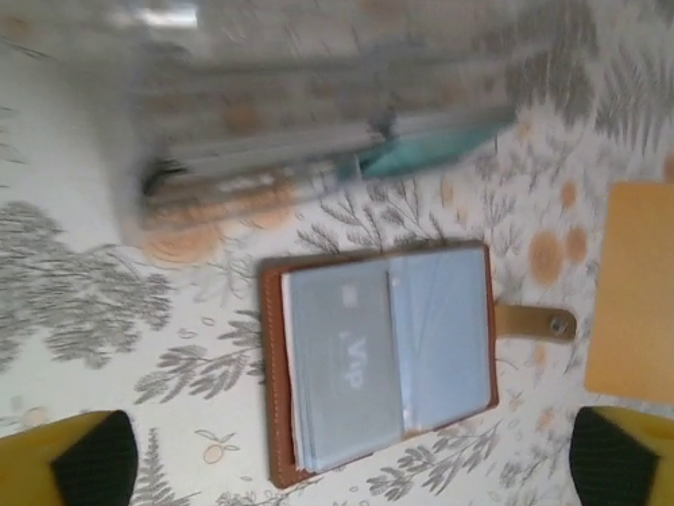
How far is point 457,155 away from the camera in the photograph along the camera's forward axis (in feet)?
0.959

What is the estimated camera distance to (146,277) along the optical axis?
214 millimetres

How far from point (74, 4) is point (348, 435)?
22.1 centimetres

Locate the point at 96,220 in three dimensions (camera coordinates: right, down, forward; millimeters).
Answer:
(-93, -13, 203)

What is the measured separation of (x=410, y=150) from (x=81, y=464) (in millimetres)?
189

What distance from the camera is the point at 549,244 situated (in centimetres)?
37.2

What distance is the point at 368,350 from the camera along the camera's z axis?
0.873 ft

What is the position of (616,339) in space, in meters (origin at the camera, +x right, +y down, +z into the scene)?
(0.098, 0.030, 0.183)

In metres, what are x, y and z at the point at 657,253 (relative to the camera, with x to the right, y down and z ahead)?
(0.102, 0.000, 0.165)

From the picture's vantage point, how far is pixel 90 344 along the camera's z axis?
0.665 ft

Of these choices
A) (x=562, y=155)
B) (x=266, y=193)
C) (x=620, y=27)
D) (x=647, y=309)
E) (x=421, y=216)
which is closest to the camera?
(x=647, y=309)

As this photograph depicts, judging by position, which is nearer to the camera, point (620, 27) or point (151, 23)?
point (151, 23)

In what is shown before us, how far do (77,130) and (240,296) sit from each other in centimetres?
9.5

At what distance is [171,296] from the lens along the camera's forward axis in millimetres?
220

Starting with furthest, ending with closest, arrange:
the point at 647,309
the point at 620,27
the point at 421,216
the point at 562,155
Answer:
the point at 620,27
the point at 562,155
the point at 421,216
the point at 647,309

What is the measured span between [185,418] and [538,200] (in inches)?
10.66

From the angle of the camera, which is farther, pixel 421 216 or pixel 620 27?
pixel 620 27

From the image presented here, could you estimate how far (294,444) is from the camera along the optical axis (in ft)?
0.801

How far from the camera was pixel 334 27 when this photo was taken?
0.870 ft

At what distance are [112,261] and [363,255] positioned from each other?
0.407 ft

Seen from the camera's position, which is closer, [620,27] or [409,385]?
[409,385]

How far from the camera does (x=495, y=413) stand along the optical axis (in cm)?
34.0
